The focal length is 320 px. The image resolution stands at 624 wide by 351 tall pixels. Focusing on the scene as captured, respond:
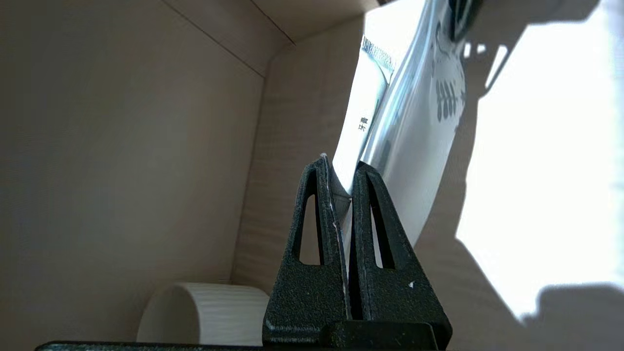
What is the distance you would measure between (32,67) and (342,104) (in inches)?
10.76

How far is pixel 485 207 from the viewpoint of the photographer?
23.4cm

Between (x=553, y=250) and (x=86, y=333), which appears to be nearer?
(x=553, y=250)

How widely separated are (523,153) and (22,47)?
38.8 cm

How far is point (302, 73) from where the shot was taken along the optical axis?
398 mm

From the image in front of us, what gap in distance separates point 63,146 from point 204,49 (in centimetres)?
18.5

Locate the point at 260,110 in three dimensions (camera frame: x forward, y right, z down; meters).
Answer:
(0.425, -0.073, -0.093)

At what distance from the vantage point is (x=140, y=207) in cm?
29.7

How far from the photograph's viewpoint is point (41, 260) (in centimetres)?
23.7

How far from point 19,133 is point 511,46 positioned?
39.1 centimetres

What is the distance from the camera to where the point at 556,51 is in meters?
0.240

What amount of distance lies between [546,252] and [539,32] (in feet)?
0.563

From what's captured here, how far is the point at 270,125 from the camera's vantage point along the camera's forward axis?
1.323 ft

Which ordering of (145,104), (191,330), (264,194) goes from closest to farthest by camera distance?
(191,330) → (145,104) → (264,194)

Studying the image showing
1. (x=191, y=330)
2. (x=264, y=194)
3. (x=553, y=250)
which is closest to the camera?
(x=553, y=250)

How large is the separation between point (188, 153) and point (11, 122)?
141 millimetres

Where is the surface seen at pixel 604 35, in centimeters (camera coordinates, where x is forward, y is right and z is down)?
(22.4, 20.5, -10.2)

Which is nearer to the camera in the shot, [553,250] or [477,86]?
[553,250]

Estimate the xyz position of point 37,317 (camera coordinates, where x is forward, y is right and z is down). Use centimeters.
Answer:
(23.2, -20.6, 10.2)

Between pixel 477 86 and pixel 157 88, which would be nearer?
pixel 477 86

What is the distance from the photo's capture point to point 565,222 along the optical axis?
0.673 ft

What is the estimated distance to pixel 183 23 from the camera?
0.350 metres

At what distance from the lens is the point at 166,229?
31.5 cm
